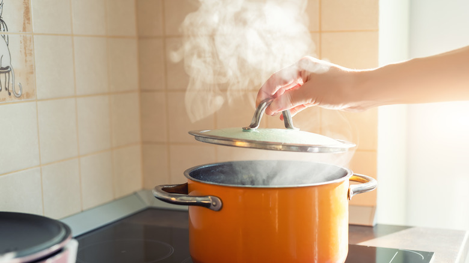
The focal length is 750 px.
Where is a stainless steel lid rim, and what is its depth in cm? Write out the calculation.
Position in the image: (270, 144)
Endpoints: (189, 133), (353, 146)
Span in the image = √((353 − 189)² + (146 − 133)²) = 165 px
True span ≈ 21.1 cm
Distance = focal length × true span / span in the image = 750 × 21.1 / 165 = 95.9 cm
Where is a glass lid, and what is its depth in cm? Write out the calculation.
Position in the image: (272, 136)
Endpoints: (189, 131), (355, 145)
Span in the image = √((355 − 189)² + (145 − 131)²) = 167 px
True span ≈ 21.5 cm
Distance = focal length × true span / span in the image = 750 × 21.5 / 167 = 96.6 cm
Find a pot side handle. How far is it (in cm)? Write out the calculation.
Position in the image: (184, 197)
Endpoints: (153, 190), (222, 205)
Span in the image = √((222 − 153)² + (205 − 190)²) = 71 px
True span ≈ 8.9 cm
Distance = focal length × true span / span in the image = 750 × 8.9 / 71 = 94.0 cm
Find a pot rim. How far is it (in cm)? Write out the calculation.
Position in the image: (250, 186)
Endpoints: (184, 174), (351, 175)
Span in the image = √((351 − 184)² + (175 − 174)²) = 167 px
True span ≈ 22.0 cm
Distance = focal length × true span / span in the image = 750 × 22.0 / 167 = 98.8 cm
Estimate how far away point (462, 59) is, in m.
0.951
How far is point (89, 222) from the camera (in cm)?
126.9
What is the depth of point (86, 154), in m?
1.285
